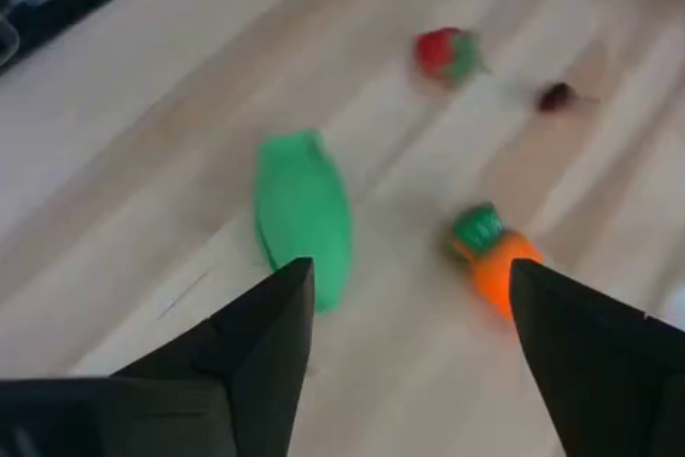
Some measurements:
Operator: Approach-axis distance from fingertips to the green pod located at x=304, y=215, please. In m, please.
Robot: Around 0.110 metres to go.
Operator: What's the along-axis gap between the gripper tips and the carrot located at x=493, y=252? In m, please.
Robot: I'd say 0.120 metres.
Operator: How far to the left or right of where the gripper is pointing is the carrot located at x=493, y=252? In m, please.
Robot: Best guess: 0.047 metres right.
Operator: What lateral offset separates the green pod located at x=304, y=215 from the gripper's fingertips? In m, please.
Robot: 0.048 metres left.
